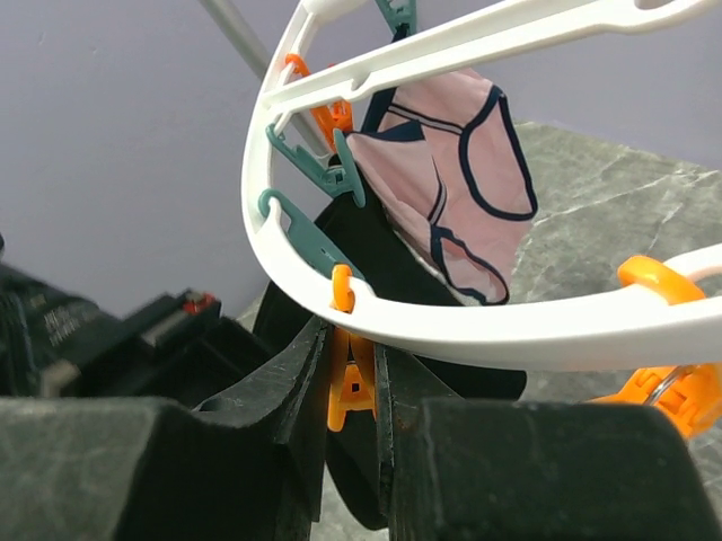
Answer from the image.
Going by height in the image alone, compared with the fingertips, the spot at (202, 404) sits lower.
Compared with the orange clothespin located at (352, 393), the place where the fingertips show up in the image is higher.
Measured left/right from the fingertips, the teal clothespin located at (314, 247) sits 0.016 m to the left.
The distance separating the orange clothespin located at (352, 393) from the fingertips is 0.023 m.
